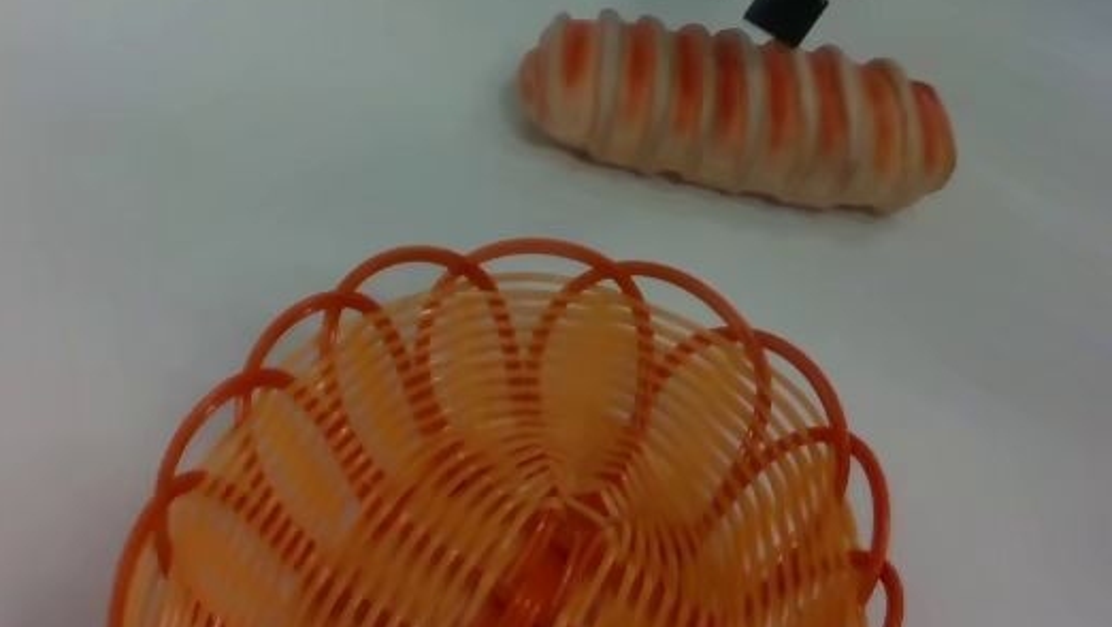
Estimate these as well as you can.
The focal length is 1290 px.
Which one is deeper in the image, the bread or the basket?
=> bread
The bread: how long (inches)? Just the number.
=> 5
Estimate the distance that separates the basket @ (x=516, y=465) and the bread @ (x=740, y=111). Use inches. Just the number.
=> 6
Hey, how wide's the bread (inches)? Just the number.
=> 2
